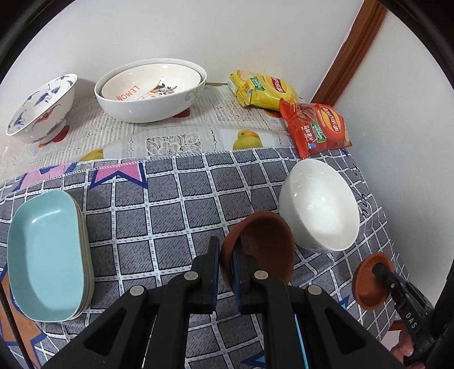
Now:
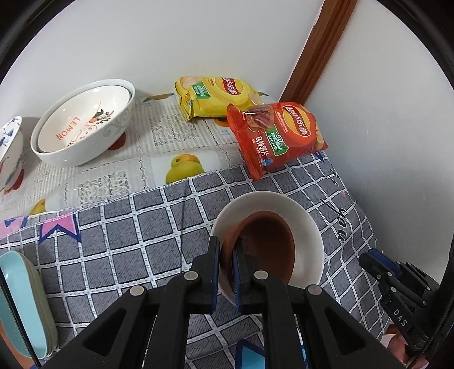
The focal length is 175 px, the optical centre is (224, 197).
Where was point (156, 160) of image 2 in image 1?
[224, 130]
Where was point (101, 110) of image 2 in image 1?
[162, 84]
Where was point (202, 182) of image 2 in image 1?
[263, 153]
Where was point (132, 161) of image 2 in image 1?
[202, 128]
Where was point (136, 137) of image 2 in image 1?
[199, 111]
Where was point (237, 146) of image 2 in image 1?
[285, 132]
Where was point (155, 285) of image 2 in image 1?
[226, 232]
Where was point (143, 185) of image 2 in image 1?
[213, 147]
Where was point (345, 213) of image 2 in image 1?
[366, 197]
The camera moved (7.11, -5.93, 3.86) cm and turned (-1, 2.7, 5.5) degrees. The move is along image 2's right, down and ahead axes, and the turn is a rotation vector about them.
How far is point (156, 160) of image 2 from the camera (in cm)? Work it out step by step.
Match in image 1: (224, 130)
Lens distortion: too large to triangulate
Estimated depth ≈ 22.5 cm
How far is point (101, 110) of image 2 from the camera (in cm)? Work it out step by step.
Match in image 1: (162, 84)
Lens distortion: too large to triangulate
Estimated depth ≈ 24.2 cm
